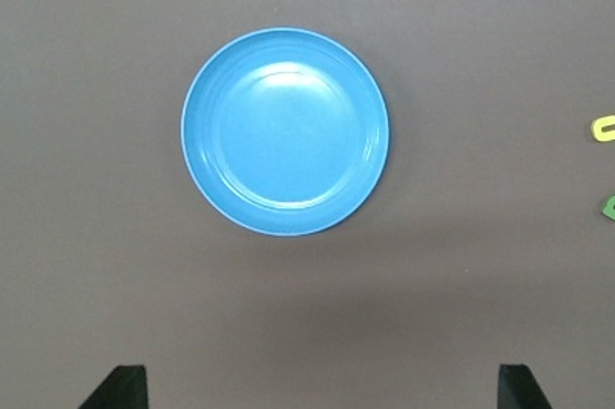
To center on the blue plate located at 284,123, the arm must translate left.
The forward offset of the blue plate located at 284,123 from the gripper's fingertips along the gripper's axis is 421 mm.
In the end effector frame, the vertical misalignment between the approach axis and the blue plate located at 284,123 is 55 mm up.
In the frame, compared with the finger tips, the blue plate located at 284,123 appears higher.
